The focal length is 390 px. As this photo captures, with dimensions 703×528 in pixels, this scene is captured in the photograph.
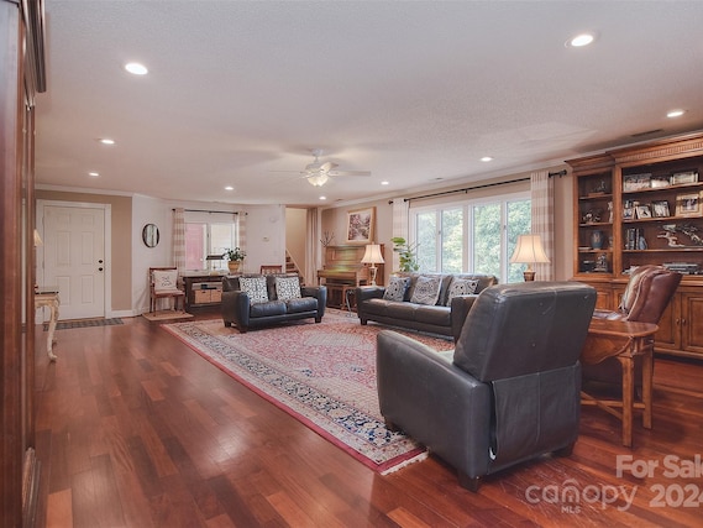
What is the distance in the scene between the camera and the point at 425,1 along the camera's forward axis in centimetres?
193

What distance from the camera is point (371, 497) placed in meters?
1.81

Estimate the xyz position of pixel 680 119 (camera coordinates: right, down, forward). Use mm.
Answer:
(3095, -1362, 3741)

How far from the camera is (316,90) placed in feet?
9.66

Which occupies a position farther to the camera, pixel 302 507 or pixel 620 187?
pixel 620 187

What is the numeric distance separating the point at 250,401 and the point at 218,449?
2.48ft

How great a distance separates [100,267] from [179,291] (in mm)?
1409

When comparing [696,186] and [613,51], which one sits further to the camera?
[696,186]

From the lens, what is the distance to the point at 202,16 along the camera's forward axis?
80.2 inches

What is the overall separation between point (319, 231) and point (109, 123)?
6.35m

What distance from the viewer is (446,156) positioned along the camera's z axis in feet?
16.3

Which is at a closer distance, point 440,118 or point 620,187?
point 440,118

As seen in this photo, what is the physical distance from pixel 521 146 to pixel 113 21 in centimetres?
404

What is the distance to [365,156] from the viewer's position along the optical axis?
4872mm

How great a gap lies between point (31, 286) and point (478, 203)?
571 cm

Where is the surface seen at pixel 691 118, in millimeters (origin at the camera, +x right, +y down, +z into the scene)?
(3180, -1365, 3718)

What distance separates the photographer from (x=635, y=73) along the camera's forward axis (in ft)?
9.02

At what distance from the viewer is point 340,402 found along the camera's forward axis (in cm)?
294

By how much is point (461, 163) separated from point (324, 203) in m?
4.39

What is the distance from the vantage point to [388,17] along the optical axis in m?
2.06

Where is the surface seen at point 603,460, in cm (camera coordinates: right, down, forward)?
(136, 106, 213)

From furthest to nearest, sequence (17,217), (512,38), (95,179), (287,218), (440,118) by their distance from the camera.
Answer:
(287,218)
(95,179)
(440,118)
(512,38)
(17,217)

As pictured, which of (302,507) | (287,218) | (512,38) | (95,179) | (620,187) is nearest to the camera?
(302,507)
